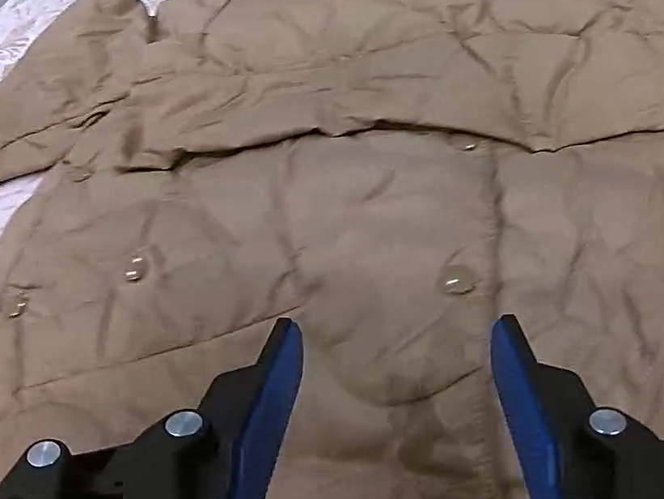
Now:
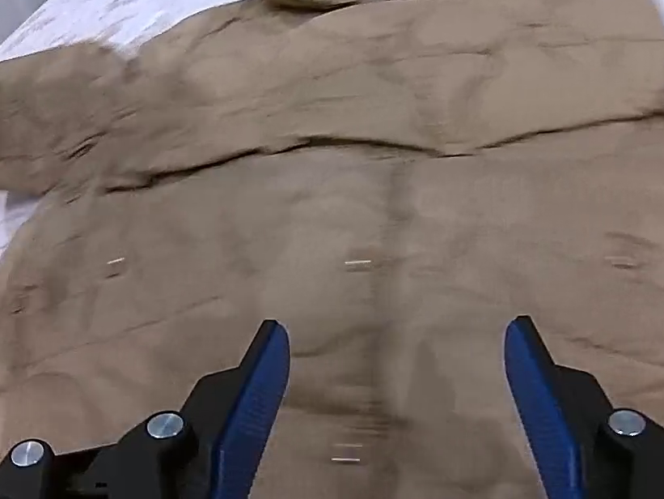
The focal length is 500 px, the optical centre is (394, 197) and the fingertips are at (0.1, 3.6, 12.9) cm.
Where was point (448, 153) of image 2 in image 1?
[538, 149]
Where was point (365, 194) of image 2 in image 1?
[448, 192]
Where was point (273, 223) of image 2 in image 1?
[337, 223]
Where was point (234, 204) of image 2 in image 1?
[288, 197]
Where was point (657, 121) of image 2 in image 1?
out of view
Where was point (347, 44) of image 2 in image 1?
[412, 13]
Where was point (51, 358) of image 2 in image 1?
[57, 381]
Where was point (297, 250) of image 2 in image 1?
[370, 261]
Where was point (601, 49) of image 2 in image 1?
out of view
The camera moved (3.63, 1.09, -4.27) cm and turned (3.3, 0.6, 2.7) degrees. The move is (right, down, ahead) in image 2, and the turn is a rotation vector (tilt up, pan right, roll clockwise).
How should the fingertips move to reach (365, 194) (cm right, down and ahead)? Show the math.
In image 1: (448, 192)
Lens distortion: small
Corrected for the turn = (448, 192) rotated by (-3.3, -0.6, -2.7) degrees = (443, 218)
Shift in x = 443 - 365 = 78 px
Pixels from centre = 443 - 394 = 49 px
Depth = (focal length × move right - pixels from centre × move ahead) / shift = (500 × 3.63 - 49 × (-4.27)) / 78 = (1815 - (-209.23)) / 78 = 2024.23 / 78 = 26.0 cm
Right of the camera = (x - centre x) × depth / focal length = (365 - 394) × 26.0 / 500 = -1.5 cm
Down from the camera = (y - centre y) × depth / focal length = (194 - 197) × 26.0 / 500 = -0.2 cm
From the fingertips = (right, down, depth) - fingertips = (-1.5, -0.2, 26.0) - (0.1, 3.6, 12.9) = (-1.6, -3.8, 13.1) cm
Is that point where the fingertips would close? no
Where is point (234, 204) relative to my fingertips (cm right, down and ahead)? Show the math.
In image 1: (288, 197)
Lens distortion: too large to triangulate
Estimated depth ≈ 25.8 cm
Right of the camera ≈ -8.5 cm
Down from the camera ≈ 0.4 cm
From the fingertips = (right, down, depth) - fingertips = (-8.5, 0.4, 25.8) - (0.1, 3.6, 12.9) = (-8.6, -3.2, 12.9) cm
Is that point where the fingertips would close? no
